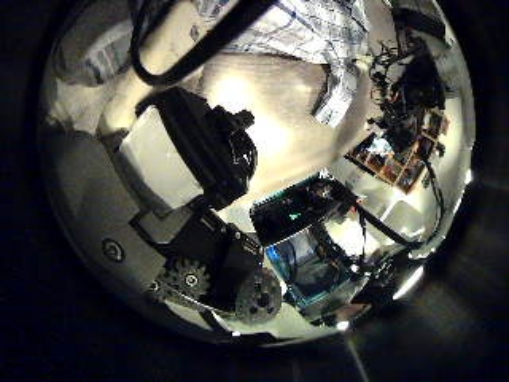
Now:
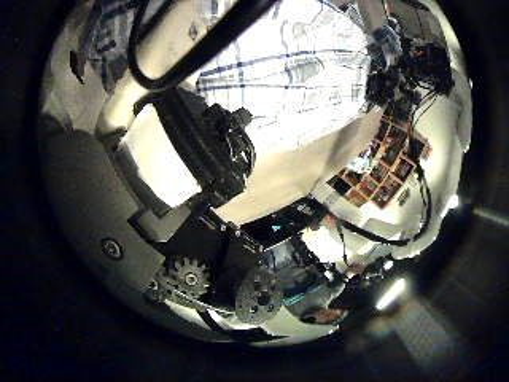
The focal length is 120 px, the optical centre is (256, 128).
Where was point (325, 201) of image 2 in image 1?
[347, 180]
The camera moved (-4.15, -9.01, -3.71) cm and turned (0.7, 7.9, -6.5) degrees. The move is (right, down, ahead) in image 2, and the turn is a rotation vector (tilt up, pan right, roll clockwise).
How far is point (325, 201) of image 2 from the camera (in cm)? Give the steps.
Match in image 1: (347, 180)
Lens distortion: too large to triangulate
Depth ≈ 44.3 cm
